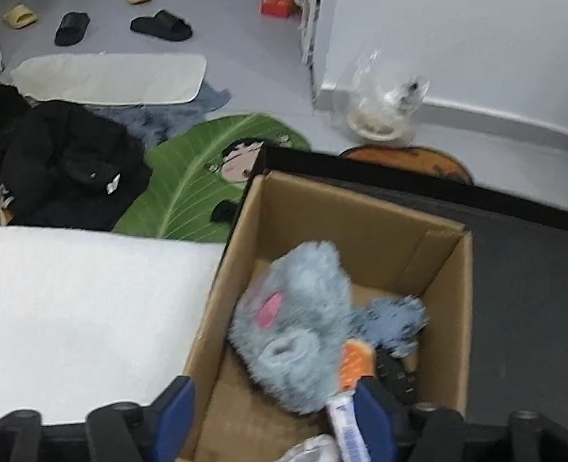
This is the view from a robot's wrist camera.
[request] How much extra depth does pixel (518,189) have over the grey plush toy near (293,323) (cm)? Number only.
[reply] 91.5
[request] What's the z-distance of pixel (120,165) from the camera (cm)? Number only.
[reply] 90.0
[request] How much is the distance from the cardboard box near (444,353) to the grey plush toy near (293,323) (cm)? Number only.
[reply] 9.8
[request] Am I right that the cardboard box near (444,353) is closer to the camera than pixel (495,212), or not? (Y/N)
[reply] Y
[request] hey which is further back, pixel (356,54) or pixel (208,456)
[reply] pixel (356,54)
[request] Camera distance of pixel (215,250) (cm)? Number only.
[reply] 38.3
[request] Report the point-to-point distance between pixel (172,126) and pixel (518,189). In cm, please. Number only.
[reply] 94.7
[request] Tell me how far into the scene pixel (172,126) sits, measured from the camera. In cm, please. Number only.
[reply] 115.0
